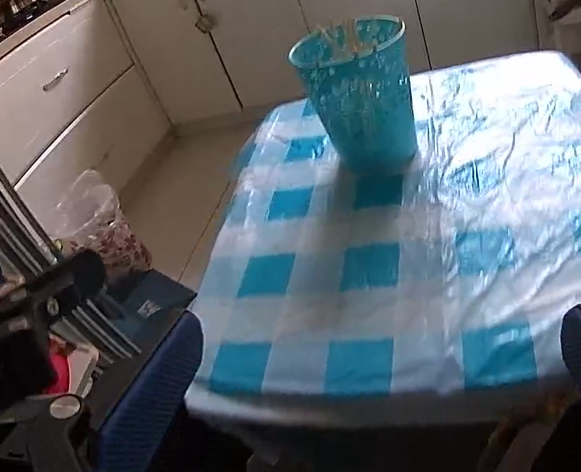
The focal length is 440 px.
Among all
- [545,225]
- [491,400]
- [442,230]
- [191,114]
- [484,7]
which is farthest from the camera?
[191,114]

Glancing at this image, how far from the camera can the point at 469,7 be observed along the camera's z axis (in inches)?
45.50

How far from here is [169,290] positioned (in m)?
1.205

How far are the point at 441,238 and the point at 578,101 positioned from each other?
0.935ft

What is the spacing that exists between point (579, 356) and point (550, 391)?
0.750ft

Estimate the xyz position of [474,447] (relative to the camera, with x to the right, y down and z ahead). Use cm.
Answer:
(27.3, 34.7, 60.5)

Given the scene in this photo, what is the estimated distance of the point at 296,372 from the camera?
0.367 m

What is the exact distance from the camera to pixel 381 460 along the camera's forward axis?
25.86 inches

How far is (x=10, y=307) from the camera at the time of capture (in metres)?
0.120

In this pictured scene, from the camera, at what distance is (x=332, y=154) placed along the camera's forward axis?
586mm

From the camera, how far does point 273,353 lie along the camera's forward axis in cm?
39.2

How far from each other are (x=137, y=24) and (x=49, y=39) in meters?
0.395

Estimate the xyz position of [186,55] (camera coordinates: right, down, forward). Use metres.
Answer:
(-0.423, -0.670, 1.574)

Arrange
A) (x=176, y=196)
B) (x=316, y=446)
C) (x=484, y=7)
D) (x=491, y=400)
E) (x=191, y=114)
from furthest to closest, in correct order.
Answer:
1. (x=191, y=114)
2. (x=176, y=196)
3. (x=484, y=7)
4. (x=316, y=446)
5. (x=491, y=400)

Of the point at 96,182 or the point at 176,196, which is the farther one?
the point at 176,196

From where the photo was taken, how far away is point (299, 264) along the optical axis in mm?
463

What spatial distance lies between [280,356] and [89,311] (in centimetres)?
61.2

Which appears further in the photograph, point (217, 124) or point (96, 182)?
point (217, 124)

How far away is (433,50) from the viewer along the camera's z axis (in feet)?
4.279

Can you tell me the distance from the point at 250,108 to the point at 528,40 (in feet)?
3.466

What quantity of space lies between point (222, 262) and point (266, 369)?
16.3 cm

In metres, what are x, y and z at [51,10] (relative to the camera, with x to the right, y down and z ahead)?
(-0.875, -0.726, 1.229)
